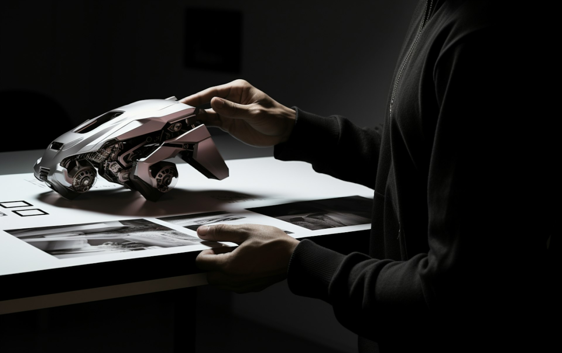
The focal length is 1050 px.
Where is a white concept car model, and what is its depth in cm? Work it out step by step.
Pixel: (131, 151)
Opposite edges: (34, 167), (210, 139)
Apparent size = √((210 − 34)² + (167 − 139)²) = 178 px
Real size ≈ 26.0 cm
Depth = focal length × real size ÷ apparent size = 1050 × 26.0 ÷ 178 = 153.4 cm
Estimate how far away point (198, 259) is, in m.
1.29
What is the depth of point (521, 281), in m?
1.14
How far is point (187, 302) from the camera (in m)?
1.52
